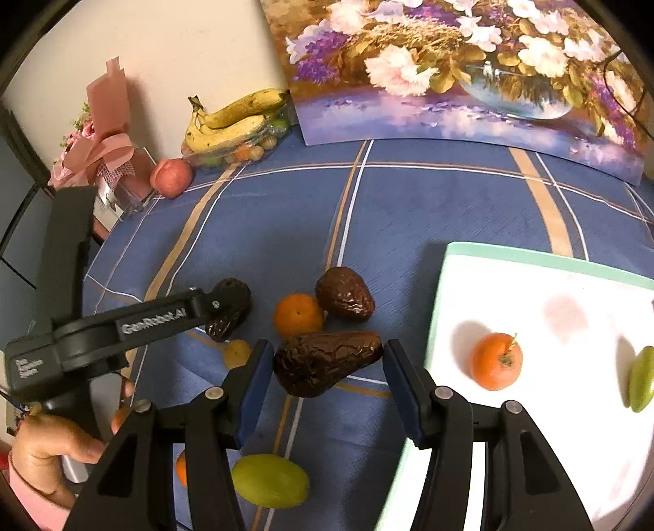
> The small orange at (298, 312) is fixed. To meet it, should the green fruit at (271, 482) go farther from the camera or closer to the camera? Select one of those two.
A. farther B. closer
A.
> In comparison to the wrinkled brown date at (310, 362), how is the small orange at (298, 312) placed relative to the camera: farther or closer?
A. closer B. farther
B.
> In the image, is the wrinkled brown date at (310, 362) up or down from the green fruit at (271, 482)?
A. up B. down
A.
